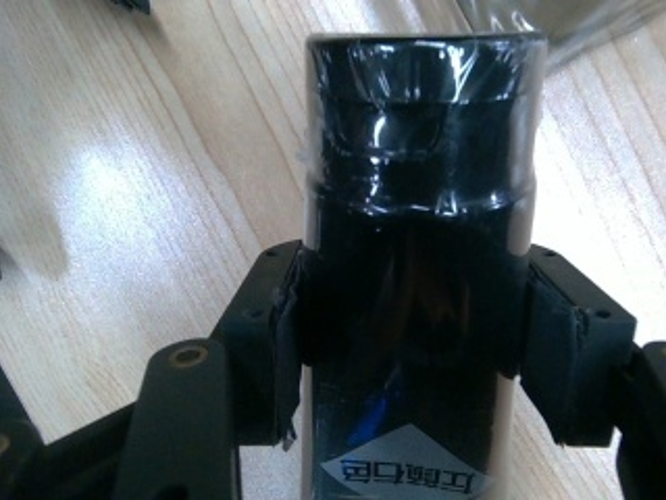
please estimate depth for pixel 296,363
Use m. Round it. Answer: 0.08 m
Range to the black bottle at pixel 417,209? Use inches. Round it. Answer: 3 in
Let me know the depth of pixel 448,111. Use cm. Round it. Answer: 6 cm
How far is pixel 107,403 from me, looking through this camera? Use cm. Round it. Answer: 14 cm
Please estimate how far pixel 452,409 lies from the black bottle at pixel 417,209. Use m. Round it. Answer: 0.04 m
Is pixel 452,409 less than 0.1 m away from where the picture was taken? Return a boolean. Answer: True
